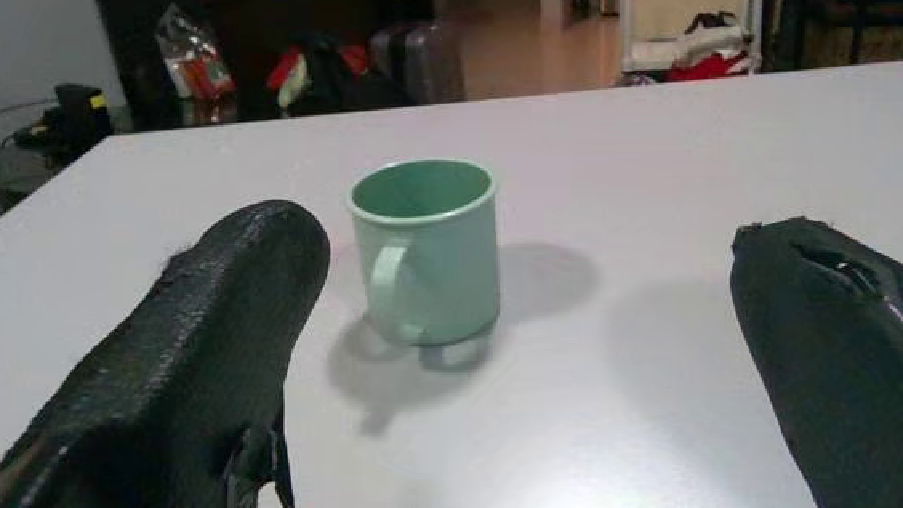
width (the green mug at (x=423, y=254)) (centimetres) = 6.9
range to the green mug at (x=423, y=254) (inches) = 11.9
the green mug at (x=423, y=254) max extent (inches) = 3.9
